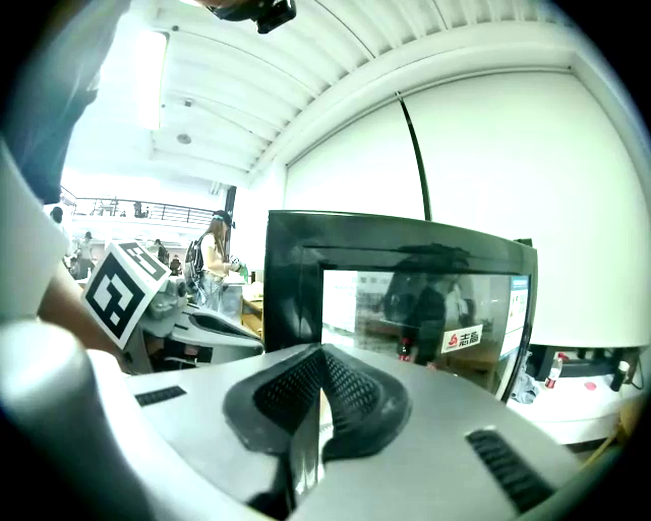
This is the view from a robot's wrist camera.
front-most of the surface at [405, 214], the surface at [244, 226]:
The surface at [405, 214]
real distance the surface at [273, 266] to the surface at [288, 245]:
0.8in
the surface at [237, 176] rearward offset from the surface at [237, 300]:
29.0in
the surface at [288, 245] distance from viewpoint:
4.7in
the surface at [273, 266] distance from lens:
4.6in
